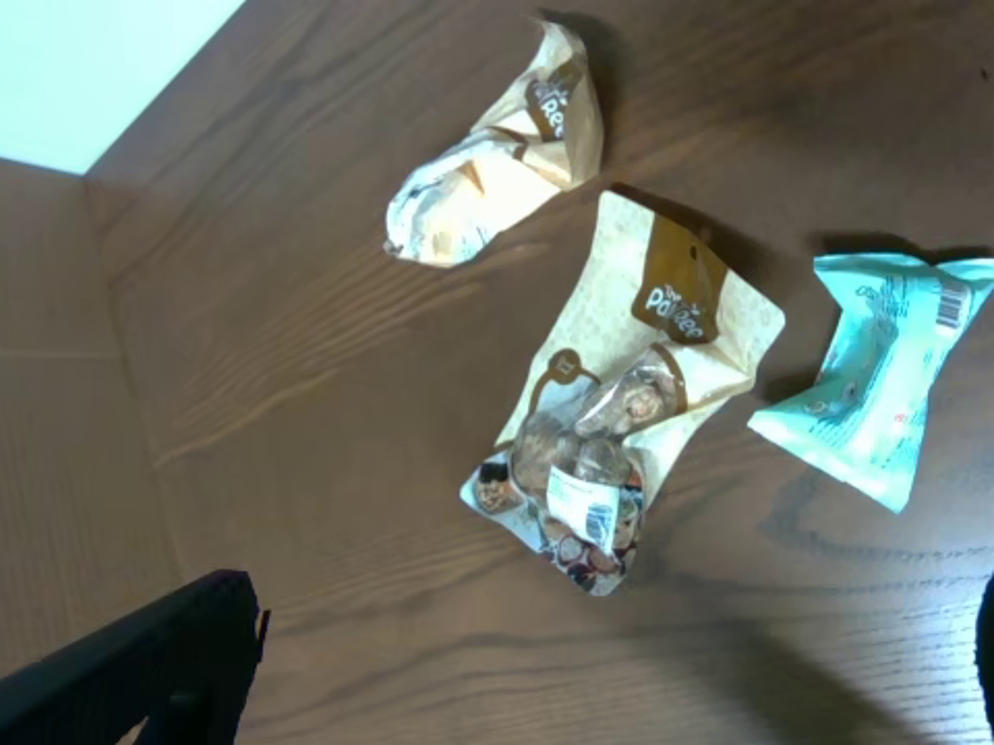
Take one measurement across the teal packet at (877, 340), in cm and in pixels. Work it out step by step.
Physical span: about 11.0 cm
Edges: (824, 469), (912, 259)
Span in the image = sqrt((912 - 824)^2 + (469 - 259)^2) = 228 px
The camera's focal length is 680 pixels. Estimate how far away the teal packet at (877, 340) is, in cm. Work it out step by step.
Distance from the camera = focal length * physical span / span in the image = 680 * 11.0 / 228 = 32.8 cm
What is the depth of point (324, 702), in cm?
56.8
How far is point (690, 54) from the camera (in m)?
0.399
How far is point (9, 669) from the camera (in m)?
0.543
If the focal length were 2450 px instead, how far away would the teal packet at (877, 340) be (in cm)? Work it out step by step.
Distance from the camera = focal length * physical span / span in the image = 2450 * 11.0 / 228 = 118.2 cm
